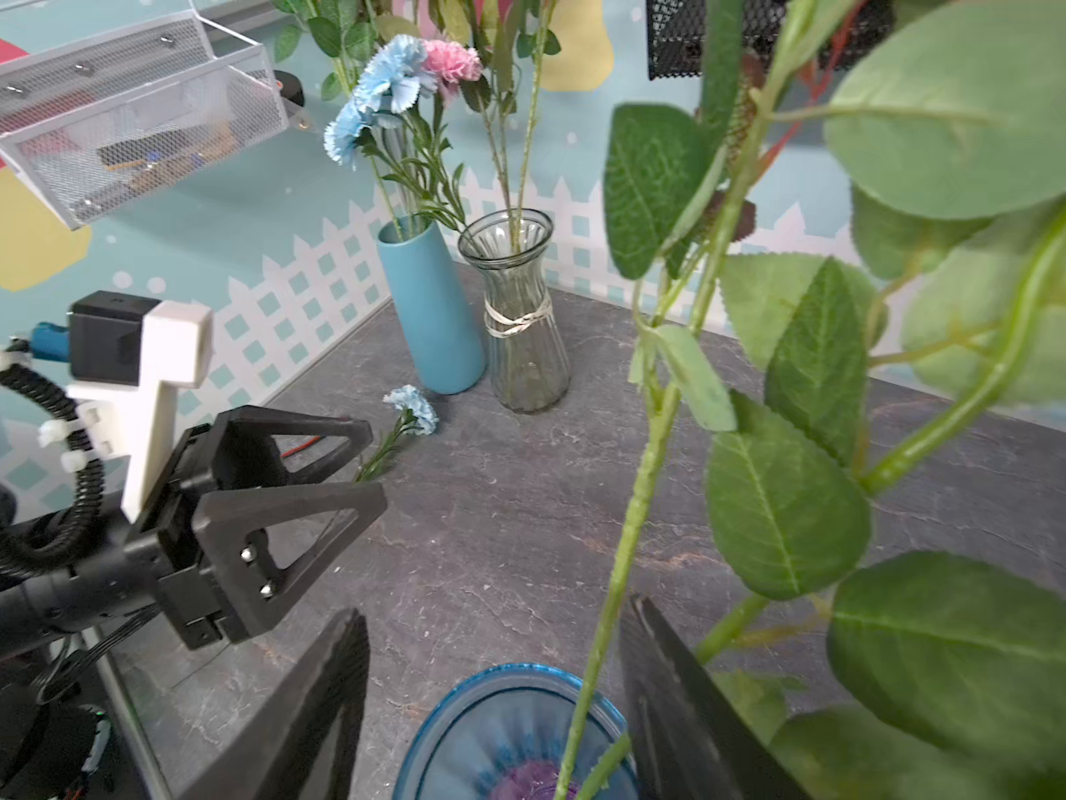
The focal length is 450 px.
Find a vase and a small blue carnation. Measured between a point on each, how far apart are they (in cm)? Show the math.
Vase: at (530, 373), depth: about 53.8 cm
Small blue carnation: at (406, 398), depth: about 56.4 cm
Difference across the image: about 15.6 cm
Depth difference = 56.4 - 53.8 = 2.6 cm
Total distance = sqrt(difference across the image^2 + depth difference^2) = sqrt(15.6^2 + 2.6^2) = 15.8 cm
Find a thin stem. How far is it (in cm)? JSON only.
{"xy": [979, 398], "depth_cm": 9.1}
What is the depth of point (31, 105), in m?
0.453
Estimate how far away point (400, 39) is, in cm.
35.9
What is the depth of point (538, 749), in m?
0.197
